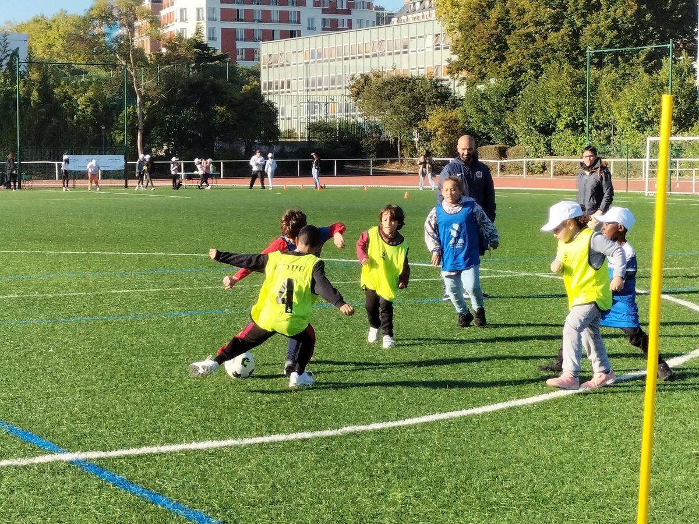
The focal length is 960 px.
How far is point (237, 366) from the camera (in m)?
6.879
